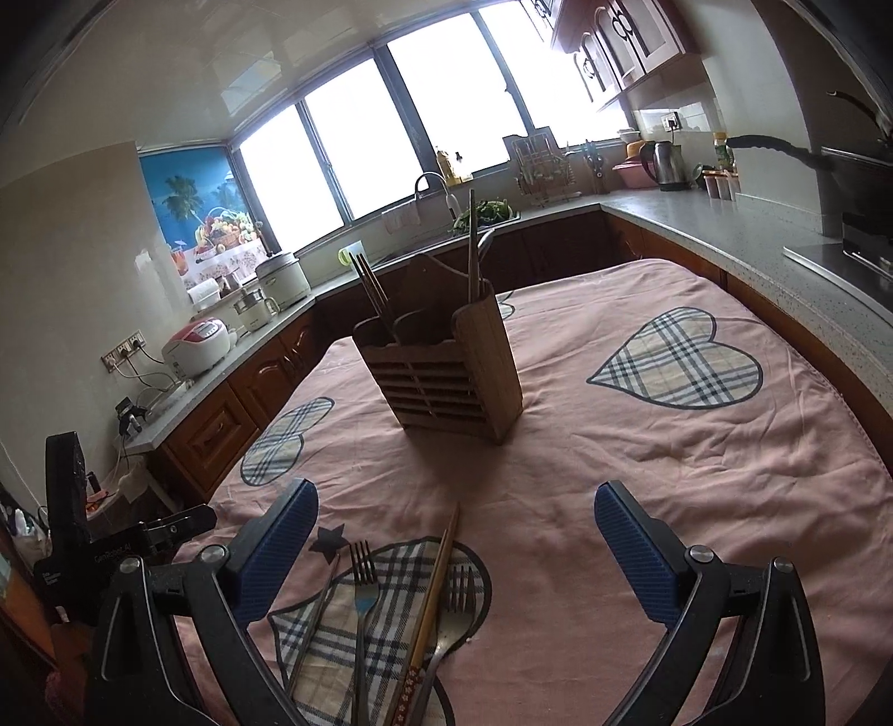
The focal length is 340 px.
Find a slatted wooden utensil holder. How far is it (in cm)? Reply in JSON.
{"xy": [451, 374], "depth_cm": 31.4}
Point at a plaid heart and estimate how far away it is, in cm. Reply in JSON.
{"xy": [274, 452], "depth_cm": 47.4}
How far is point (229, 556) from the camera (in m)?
0.067
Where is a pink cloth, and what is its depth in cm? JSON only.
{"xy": [537, 656], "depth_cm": 15.5}
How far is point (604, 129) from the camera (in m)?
1.500
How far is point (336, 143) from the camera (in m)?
1.832
